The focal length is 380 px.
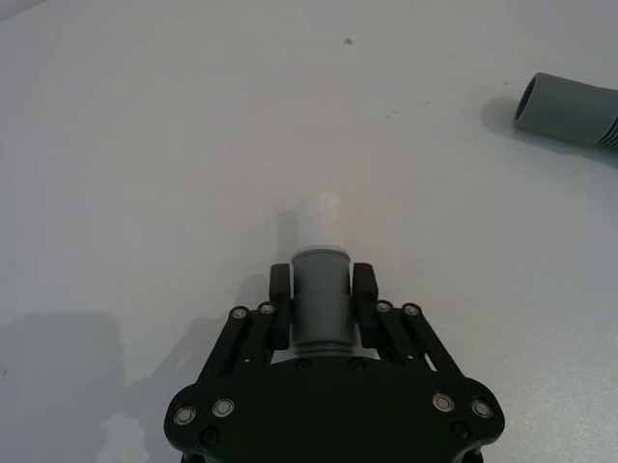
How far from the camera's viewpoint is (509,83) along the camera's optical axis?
25.1cm

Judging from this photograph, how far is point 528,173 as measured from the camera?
0.219 metres

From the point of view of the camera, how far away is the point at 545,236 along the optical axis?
7.94 inches

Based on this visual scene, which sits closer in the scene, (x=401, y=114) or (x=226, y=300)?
(x=226, y=300)

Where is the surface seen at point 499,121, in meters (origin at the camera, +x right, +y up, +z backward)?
(0.120, 0.070, -0.236)

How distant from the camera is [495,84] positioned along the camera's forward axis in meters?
0.249

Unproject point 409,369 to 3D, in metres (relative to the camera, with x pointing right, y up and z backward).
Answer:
(0.030, -0.041, -0.113)

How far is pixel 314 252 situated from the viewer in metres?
0.167

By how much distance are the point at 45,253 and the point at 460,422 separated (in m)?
0.193

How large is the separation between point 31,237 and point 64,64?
121mm

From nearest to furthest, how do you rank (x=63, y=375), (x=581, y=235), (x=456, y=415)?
(x=456, y=415) → (x=63, y=375) → (x=581, y=235)

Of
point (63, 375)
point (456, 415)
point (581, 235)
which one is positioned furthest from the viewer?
point (581, 235)

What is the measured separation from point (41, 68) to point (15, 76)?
0.015m

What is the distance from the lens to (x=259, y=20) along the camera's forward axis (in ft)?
0.851

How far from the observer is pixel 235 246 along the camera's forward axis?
19.0 centimetres

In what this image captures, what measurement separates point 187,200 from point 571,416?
20.7 centimetres

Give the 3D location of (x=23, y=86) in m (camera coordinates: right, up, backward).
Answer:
(-0.173, 0.089, -0.229)

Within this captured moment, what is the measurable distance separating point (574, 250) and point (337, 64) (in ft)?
0.578

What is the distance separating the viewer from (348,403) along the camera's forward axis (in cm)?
10.3

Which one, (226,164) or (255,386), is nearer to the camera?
(255,386)

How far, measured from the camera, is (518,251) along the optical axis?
0.198 metres

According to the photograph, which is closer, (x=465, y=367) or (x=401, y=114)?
(x=465, y=367)
